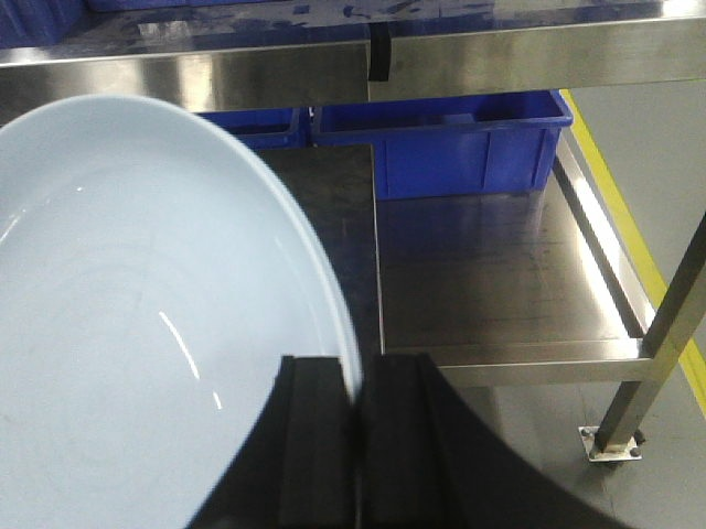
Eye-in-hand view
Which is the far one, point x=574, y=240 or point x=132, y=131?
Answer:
point x=574, y=240
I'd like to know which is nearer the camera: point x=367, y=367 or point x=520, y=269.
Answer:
point x=367, y=367
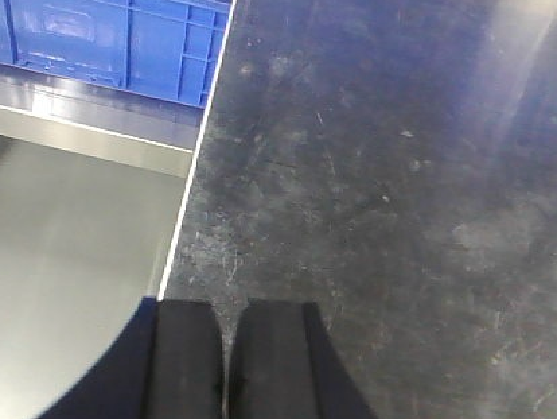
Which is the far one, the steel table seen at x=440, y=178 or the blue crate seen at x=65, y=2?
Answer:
the blue crate
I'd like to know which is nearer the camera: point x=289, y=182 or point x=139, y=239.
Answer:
point x=289, y=182
